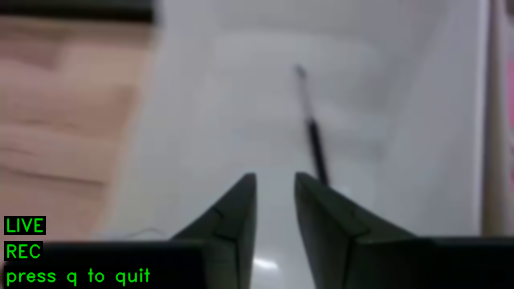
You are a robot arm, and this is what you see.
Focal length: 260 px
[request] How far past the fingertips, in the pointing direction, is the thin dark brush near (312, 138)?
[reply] 2.6 inches in the pointing direction.
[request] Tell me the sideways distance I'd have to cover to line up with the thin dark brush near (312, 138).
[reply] My estimate is 1.0 inches right.
